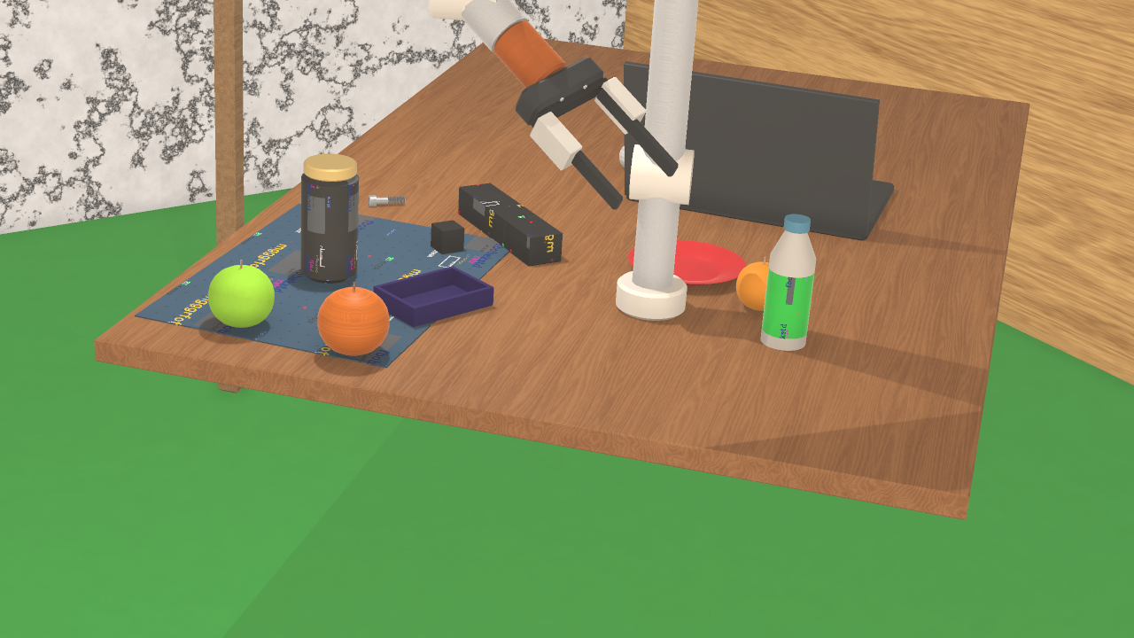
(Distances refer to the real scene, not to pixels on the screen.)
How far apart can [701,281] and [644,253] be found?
0.455 feet

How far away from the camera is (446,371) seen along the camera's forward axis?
2.06 m

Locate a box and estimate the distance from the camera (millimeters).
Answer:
[510, 224], 2389 millimeters

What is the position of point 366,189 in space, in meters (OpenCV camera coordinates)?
(-0.282, -0.183, 2.593)

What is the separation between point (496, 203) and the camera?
8.058 feet

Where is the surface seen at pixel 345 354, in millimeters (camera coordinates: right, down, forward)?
(-247, 40, 2064)

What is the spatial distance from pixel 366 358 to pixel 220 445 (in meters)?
1.81

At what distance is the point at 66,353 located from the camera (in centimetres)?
415.6

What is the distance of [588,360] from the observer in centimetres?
211.1

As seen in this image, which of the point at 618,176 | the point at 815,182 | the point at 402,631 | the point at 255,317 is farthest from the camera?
the point at 402,631

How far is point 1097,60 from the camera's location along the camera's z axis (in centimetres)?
428.0

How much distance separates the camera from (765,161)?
2.50 metres

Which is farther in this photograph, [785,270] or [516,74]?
[785,270]

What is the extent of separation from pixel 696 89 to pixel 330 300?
2.197 feet

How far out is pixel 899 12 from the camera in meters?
4.77

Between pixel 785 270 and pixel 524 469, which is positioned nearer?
pixel 785 270

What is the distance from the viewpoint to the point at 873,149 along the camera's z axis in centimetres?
243.4

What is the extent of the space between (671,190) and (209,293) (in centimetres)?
54.8

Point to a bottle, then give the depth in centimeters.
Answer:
[789, 287], 213.9 centimeters
